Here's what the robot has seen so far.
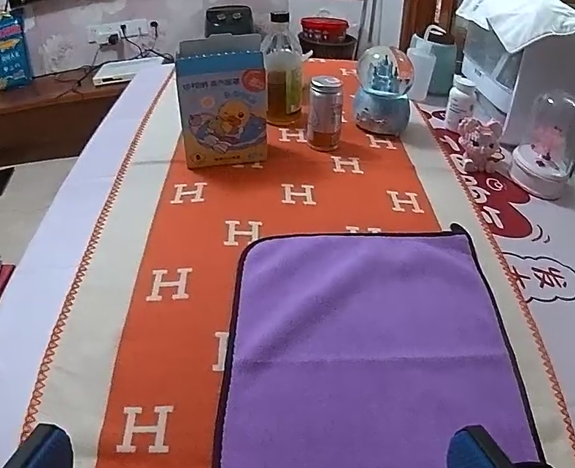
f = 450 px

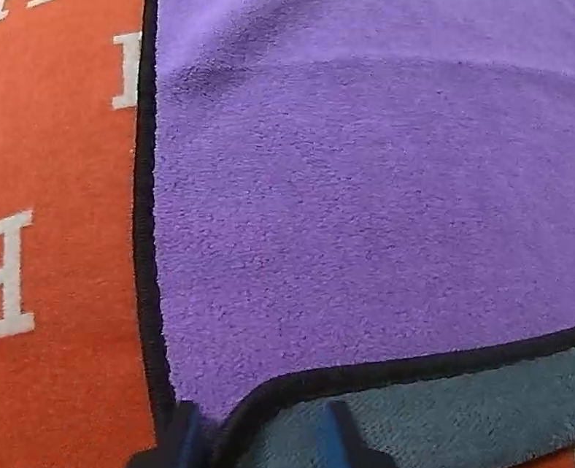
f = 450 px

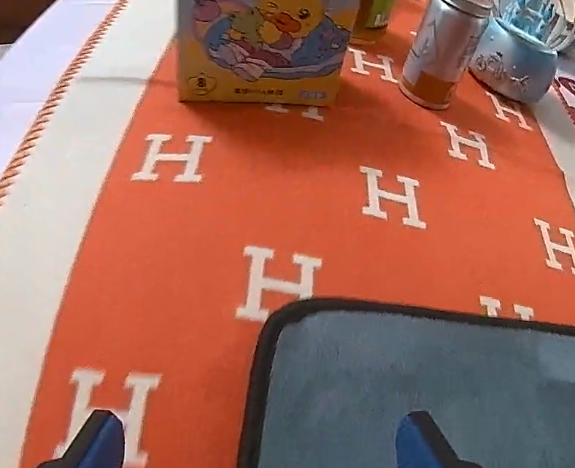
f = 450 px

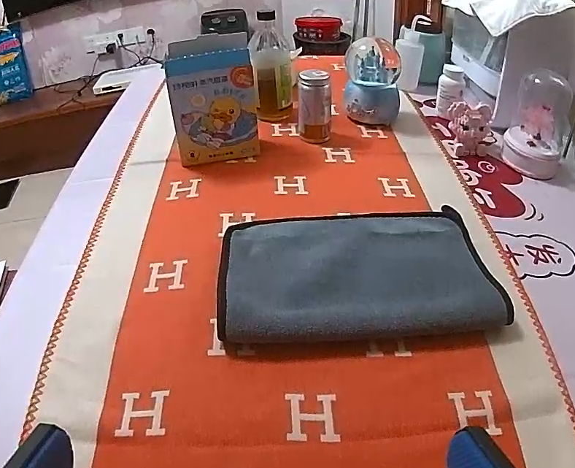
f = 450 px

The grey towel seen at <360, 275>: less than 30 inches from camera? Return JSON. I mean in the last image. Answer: {"result": true}
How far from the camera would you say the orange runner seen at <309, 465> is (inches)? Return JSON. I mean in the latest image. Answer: {"result_in": 12.9}
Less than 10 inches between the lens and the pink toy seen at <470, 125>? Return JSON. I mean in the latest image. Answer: {"result": false}
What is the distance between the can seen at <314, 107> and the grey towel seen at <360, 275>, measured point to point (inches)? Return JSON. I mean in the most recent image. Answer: {"result_in": 13.0}
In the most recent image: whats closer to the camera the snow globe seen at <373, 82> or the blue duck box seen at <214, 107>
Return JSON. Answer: {"result": "blue duck box"}
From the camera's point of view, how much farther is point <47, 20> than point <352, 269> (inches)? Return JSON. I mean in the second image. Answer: {"result_in": 1.6}
